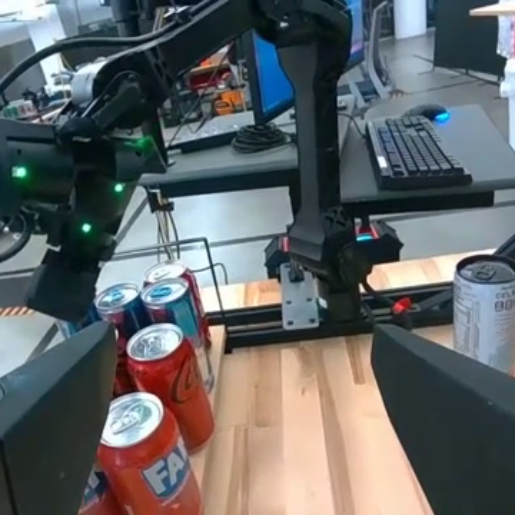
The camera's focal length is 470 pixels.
Is the silver can @ (489, 273) on the left or right of the gripper as seen in the photo?
Right.
